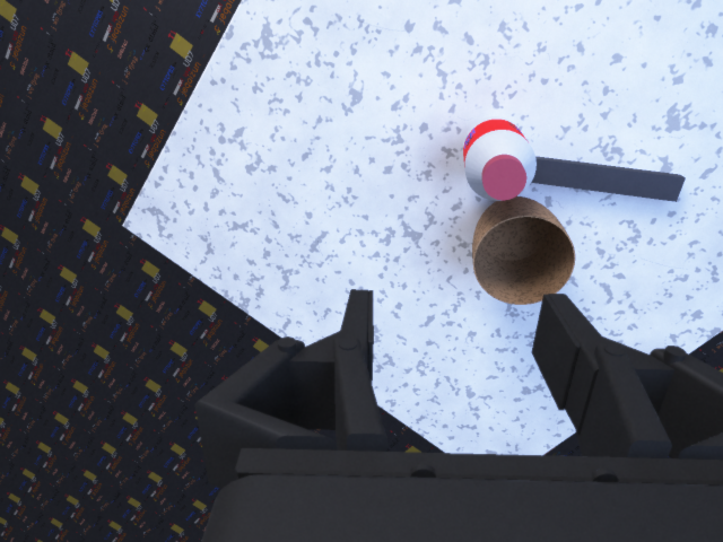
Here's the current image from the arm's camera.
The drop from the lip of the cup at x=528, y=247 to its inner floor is 7 cm.
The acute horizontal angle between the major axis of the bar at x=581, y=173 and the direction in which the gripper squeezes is 4 deg.
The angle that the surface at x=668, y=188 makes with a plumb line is 90 deg.
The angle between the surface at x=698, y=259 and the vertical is 90 deg.
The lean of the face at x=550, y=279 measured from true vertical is 2 deg.
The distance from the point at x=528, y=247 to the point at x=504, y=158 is 16 cm.
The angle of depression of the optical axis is 63 deg.
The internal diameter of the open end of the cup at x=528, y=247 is 8 cm.
